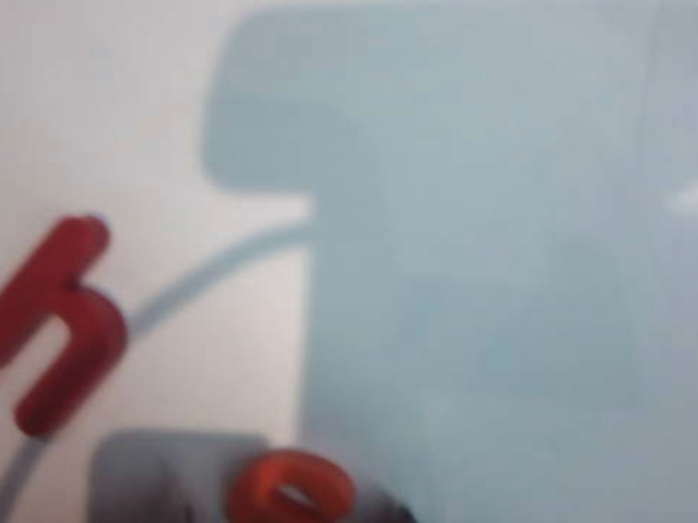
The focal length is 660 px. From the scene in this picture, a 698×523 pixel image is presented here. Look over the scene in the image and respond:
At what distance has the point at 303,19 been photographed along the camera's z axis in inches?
3.93

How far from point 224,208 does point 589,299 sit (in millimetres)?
56

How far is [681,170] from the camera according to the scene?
0.094 metres

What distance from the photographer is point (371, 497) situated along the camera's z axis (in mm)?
102

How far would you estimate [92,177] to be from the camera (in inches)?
4.14

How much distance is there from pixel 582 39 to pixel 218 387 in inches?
2.95

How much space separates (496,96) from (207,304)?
5.4 centimetres

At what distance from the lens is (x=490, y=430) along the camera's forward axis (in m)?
0.099

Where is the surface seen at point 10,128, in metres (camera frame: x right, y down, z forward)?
(-0.054, -0.021, 0.106)

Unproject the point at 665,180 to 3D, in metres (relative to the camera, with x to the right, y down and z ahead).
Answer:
(0.045, -0.012, 0.094)

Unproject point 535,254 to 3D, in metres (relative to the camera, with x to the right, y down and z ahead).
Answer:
(0.027, -0.001, 0.097)

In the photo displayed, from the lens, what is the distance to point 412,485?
10.1 cm

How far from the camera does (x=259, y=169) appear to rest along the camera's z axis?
0.333ft

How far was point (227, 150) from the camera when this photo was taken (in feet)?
0.335

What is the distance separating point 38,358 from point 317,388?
0.045 meters

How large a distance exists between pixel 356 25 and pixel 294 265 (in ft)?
0.122

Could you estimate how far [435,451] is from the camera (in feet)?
0.329
